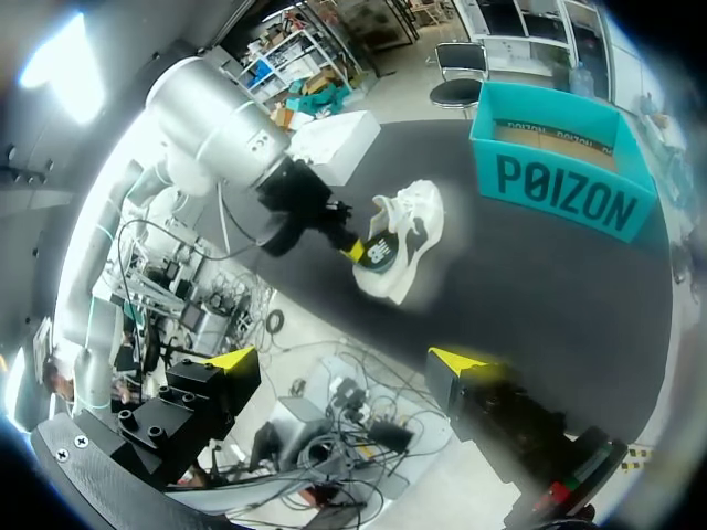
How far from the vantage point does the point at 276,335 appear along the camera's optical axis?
1.653 meters

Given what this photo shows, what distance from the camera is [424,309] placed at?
42.0cm

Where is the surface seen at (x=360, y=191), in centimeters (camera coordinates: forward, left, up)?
(64.9, -4.3, 21.9)

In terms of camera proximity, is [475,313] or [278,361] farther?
[278,361]

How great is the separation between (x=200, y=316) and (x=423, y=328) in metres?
1.982

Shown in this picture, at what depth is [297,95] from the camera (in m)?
2.979

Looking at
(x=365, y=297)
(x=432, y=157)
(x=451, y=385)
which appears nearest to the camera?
(x=451, y=385)

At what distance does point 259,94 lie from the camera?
373.1 cm

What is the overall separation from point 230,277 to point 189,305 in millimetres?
627

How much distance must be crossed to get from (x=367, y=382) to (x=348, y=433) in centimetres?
28.6

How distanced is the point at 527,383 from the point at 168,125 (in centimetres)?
62.4

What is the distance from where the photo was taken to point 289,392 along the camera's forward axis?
4.521 ft

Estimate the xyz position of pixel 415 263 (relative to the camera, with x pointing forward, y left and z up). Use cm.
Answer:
(44.5, -13.7, 0.8)

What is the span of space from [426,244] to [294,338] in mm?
1343

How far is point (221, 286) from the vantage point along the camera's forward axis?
7.550 ft

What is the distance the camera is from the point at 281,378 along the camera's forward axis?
1.470 metres

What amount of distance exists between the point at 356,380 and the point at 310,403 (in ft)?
1.012

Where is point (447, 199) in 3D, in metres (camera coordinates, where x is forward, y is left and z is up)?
(0.487, -0.236, 0.158)

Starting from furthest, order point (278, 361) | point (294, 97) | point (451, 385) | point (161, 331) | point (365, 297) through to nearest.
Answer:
point (161, 331) → point (294, 97) → point (278, 361) → point (365, 297) → point (451, 385)

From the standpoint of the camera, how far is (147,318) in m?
1.499

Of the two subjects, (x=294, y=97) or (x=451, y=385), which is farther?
(x=294, y=97)

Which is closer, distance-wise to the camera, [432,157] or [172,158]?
[172,158]

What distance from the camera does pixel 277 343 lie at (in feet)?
5.299
